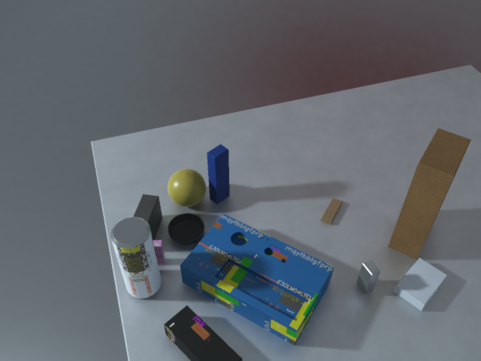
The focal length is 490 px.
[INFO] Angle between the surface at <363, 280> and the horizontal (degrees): 90
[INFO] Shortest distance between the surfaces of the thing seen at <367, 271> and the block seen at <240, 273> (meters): 0.040
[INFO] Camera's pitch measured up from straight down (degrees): 44
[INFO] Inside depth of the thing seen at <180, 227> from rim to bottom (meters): 0.012
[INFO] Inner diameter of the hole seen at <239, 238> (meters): 0.026
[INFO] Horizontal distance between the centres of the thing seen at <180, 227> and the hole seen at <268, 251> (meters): 0.150
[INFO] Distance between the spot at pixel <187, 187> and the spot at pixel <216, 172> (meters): 0.055
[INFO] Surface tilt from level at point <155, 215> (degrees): 90
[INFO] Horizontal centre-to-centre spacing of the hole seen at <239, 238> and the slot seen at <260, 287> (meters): 0.092
